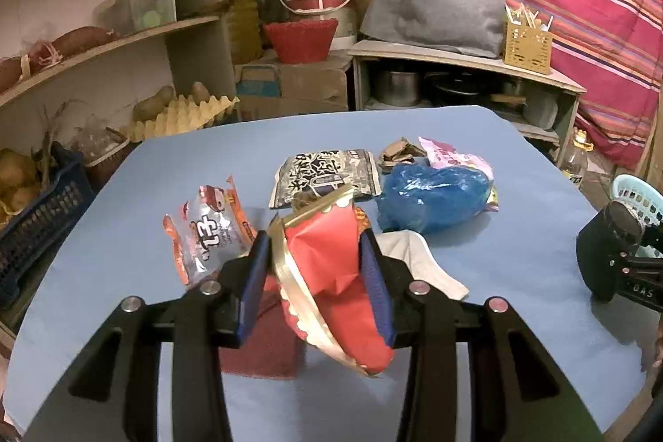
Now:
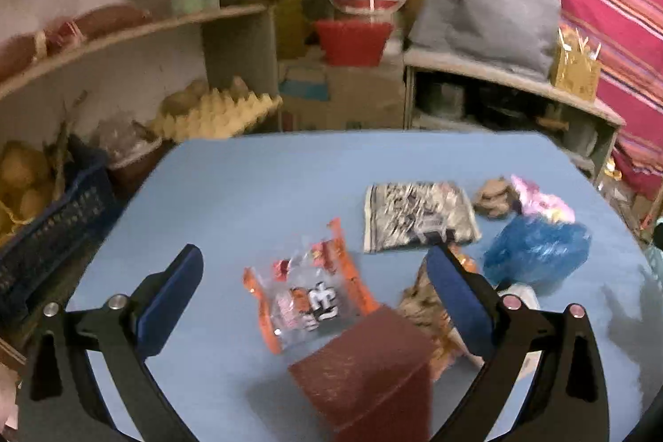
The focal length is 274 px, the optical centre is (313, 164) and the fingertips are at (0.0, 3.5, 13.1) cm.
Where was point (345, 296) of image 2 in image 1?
[233, 232]
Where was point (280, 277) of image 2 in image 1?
[184, 217]
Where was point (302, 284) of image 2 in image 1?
[194, 218]
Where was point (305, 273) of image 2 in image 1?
[195, 210]
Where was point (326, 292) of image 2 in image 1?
[209, 222]
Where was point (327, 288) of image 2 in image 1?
[210, 219]
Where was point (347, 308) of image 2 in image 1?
[233, 241]
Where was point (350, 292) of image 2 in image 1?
[240, 231]
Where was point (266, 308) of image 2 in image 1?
[178, 246]
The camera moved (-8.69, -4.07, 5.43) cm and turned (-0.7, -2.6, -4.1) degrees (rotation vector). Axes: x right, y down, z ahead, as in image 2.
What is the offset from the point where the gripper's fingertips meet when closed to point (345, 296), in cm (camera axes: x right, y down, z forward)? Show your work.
Match in image 1: (233, 232)
Lens distortion: too large to triangulate
Depth ≈ 17.3 cm
Right of the camera ≈ 2.2 cm
Down from the camera ≈ 9.1 cm
Offset = (right, down, depth) − fingertips = (2.2, 9.1, 17.3) − (0.0, 3.5, 13.1) = (2.2, 5.6, 4.2) cm
If I closed now, would that point be between the fingertips? no
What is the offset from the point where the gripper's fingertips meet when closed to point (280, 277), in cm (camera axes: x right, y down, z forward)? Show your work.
Match in image 1: (184, 217)
Lens distortion: too large to triangulate
Depth ≈ 17.6 cm
Right of the camera ≈ -2.2 cm
Down from the camera ≈ 7.8 cm
Offset = (right, down, depth) − fingertips = (-2.2, 7.8, 17.6) − (0.0, 3.5, 13.1) = (-2.2, 4.3, 4.5) cm
If I closed now, would that point be between the fingertips? no
